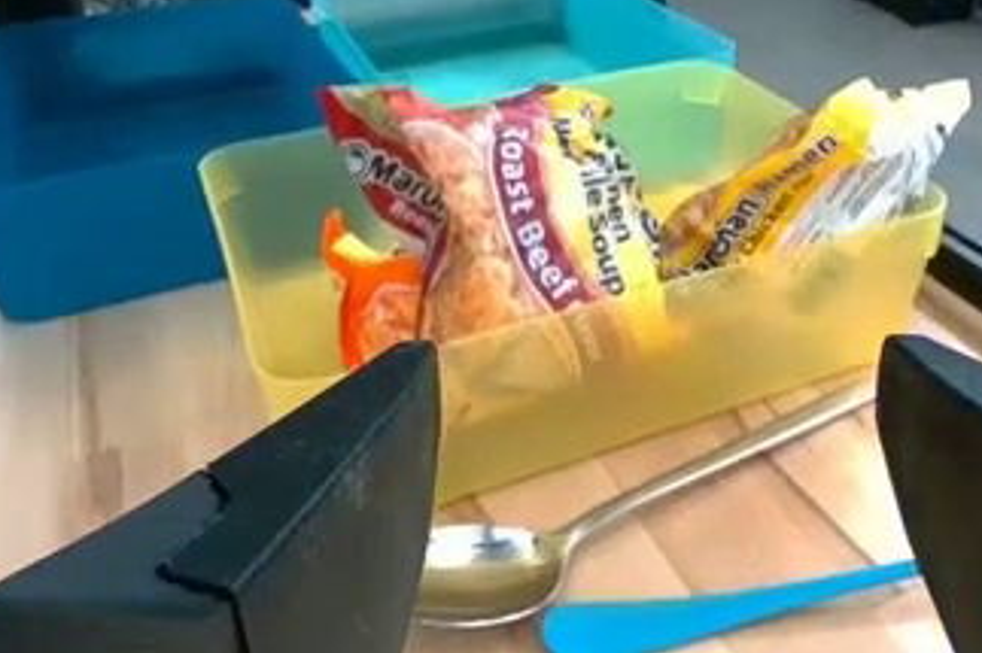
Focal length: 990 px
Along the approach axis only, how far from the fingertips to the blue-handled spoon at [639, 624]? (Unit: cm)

12.7 centimetres

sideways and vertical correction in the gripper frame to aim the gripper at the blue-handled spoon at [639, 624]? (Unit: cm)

0.4 centimetres to the right, 14.9 centimetres down

